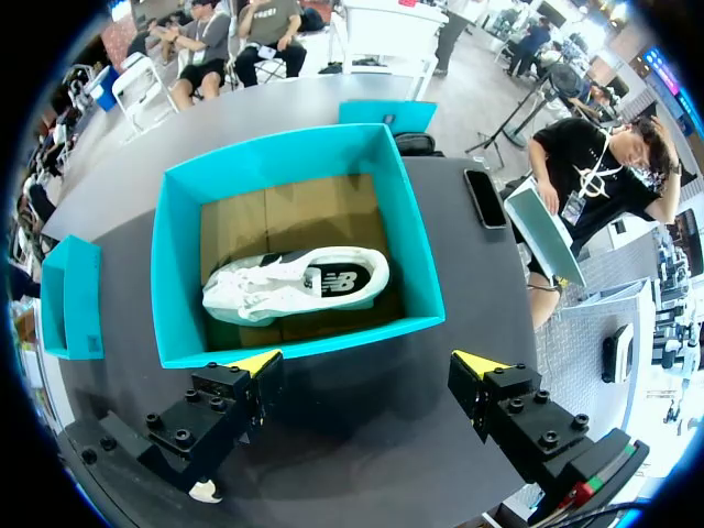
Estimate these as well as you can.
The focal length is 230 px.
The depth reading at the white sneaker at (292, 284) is 28 cm.
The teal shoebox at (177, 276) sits 27 cm from the camera.
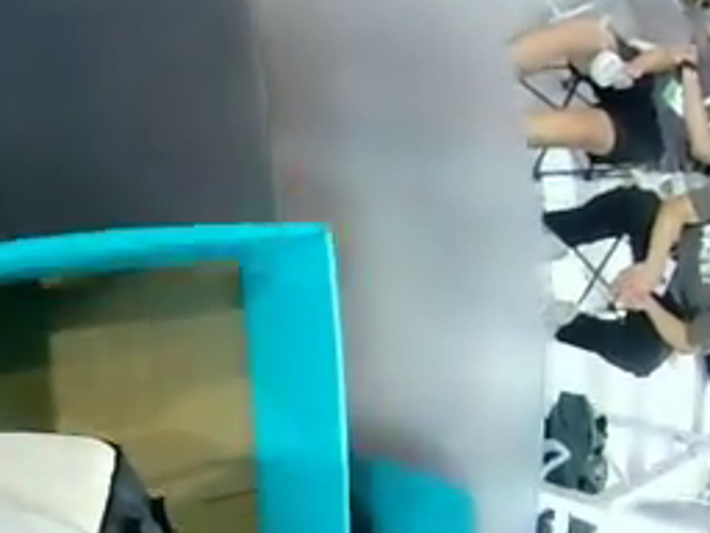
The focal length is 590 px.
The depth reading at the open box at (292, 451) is 44 cm.
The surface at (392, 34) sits 64 cm from the camera.
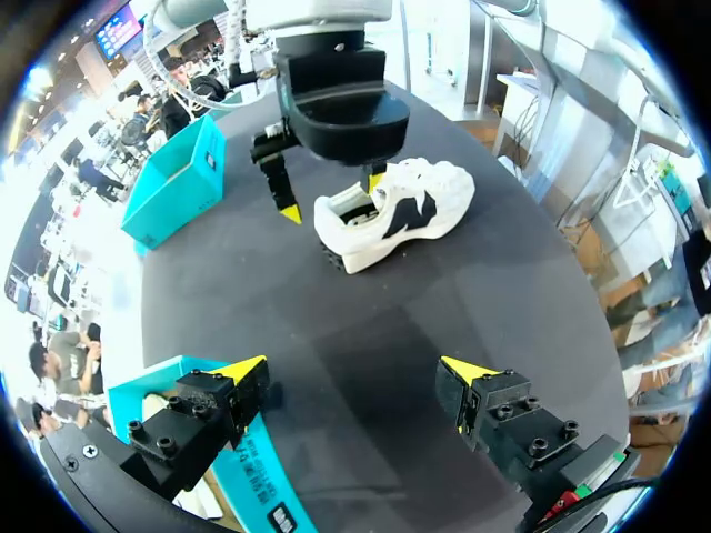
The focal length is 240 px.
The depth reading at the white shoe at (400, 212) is 31 cm.
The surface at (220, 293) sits 40 cm from the camera.
